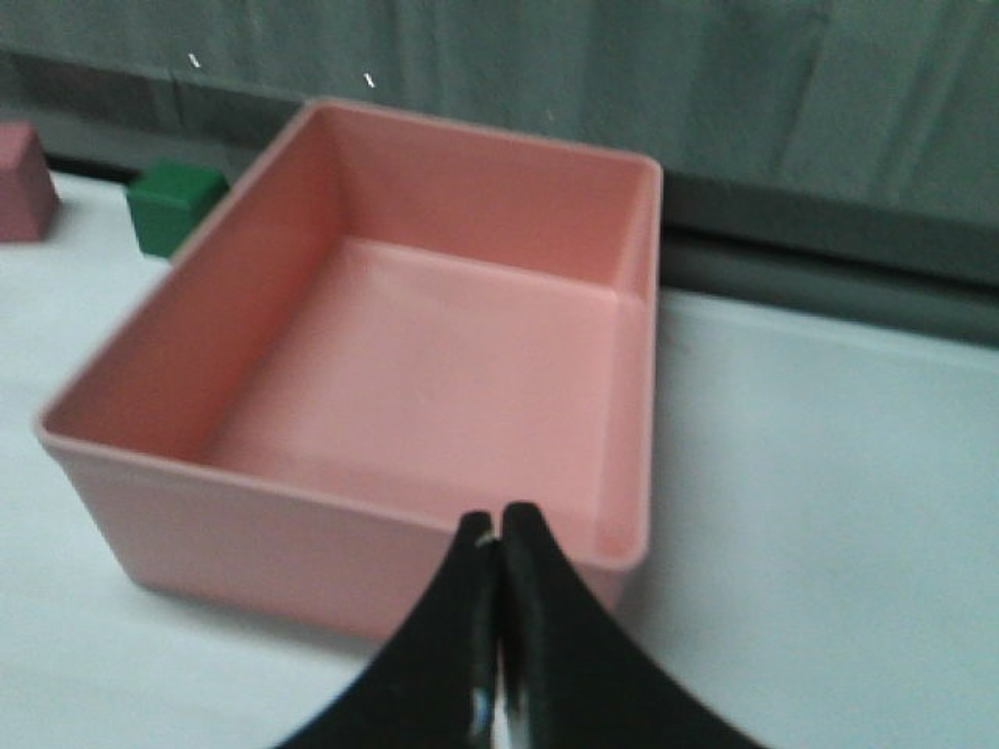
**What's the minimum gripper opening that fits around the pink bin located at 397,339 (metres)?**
0.238 m

